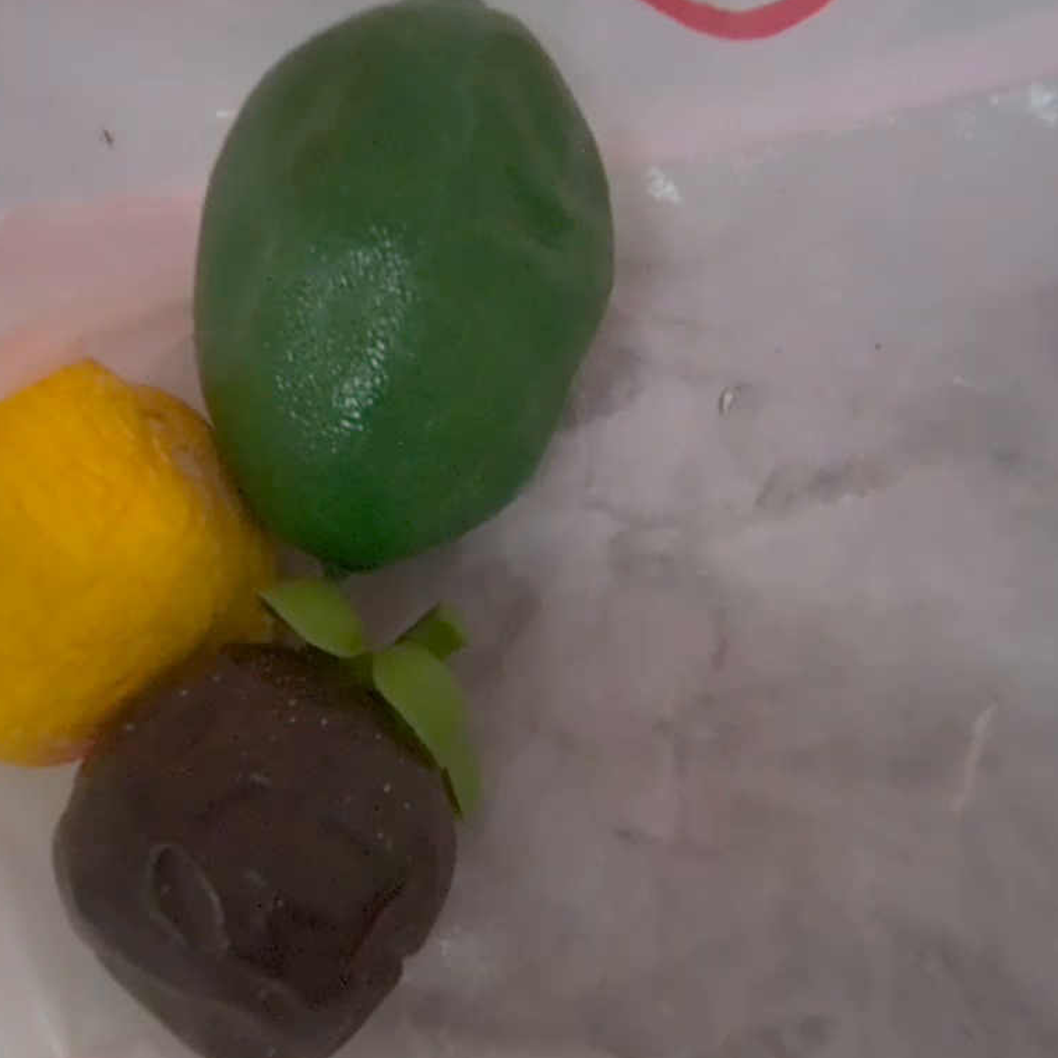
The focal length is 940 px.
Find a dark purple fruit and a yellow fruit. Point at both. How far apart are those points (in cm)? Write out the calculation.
Dark purple fruit: at (258, 832), depth ≈ 13.2 cm
Yellow fruit: at (71, 559), depth ≈ 14.2 cm
Offset across the image ≈ 4.8 cm
Depth offset = 14.2 − 13.2 = 1.0 cm
Distance = √(offset across the image² + depth offset²) = √(4.8² + 1.0²) = 4.9 cm
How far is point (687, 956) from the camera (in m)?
0.159
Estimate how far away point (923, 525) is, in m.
0.166
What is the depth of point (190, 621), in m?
0.144
